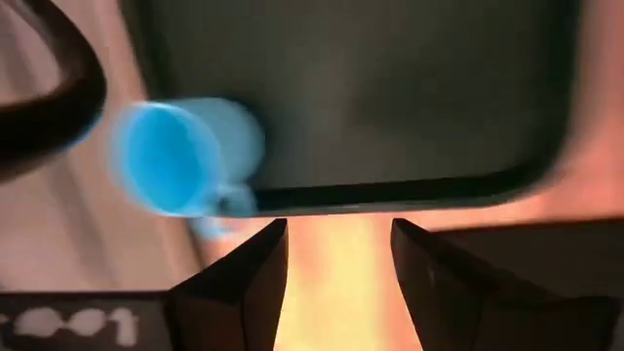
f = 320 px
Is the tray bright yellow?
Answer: No, it's dark, almost black.
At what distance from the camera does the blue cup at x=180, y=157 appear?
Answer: ~27.1 cm
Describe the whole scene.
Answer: A blurry close-up shows a light blue cup lying on its side, overlapping the edge of a dark tray with a raised rim. Two black gripper fingers reach in from the bottom, and a dark curved object blocks part of the left side. The surface between the fingers looks pale orange and brightly lit.
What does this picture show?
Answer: It shows a blurry view past a gripper's black fingers of a light blue cup at the edge of a dark tray.
